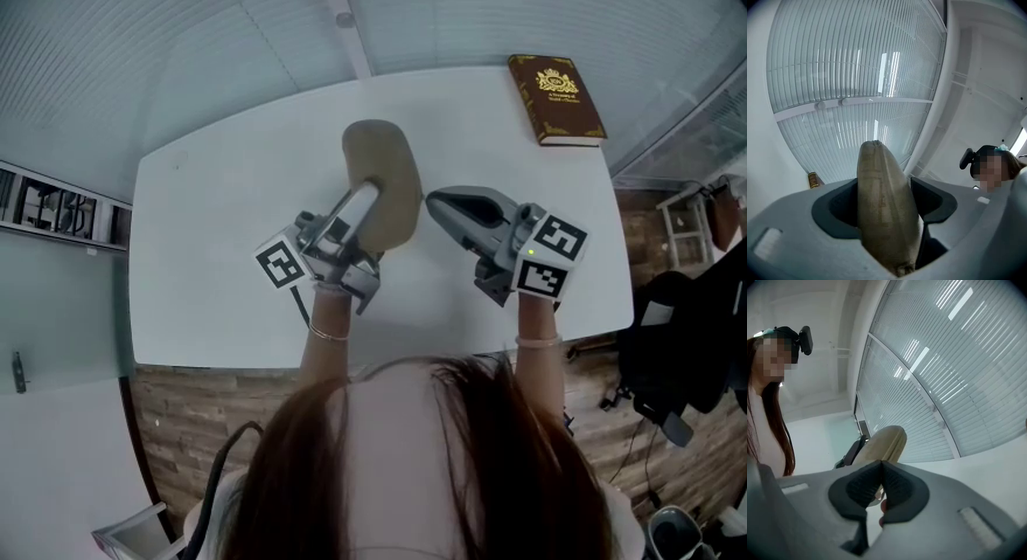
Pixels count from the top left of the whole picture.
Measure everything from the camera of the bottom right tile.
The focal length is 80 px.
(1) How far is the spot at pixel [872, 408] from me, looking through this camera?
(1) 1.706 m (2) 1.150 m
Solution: (2)
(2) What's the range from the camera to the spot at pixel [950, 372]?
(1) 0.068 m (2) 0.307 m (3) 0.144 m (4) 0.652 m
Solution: (2)
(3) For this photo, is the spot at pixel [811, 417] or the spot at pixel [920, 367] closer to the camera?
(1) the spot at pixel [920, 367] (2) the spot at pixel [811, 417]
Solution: (1)
